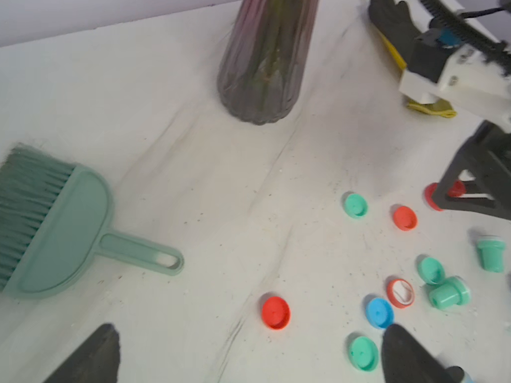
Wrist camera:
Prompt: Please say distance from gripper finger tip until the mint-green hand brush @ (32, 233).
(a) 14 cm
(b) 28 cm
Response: (b)

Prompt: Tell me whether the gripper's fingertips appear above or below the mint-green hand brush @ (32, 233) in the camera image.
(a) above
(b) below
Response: (b)

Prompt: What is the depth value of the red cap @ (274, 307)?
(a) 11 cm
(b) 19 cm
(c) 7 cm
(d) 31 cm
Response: (d)

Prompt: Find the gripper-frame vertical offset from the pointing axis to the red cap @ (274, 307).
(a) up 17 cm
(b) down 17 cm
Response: (b)

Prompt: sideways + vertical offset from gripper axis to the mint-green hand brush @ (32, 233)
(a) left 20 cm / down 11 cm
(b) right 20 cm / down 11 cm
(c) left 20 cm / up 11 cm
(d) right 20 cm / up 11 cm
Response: (a)

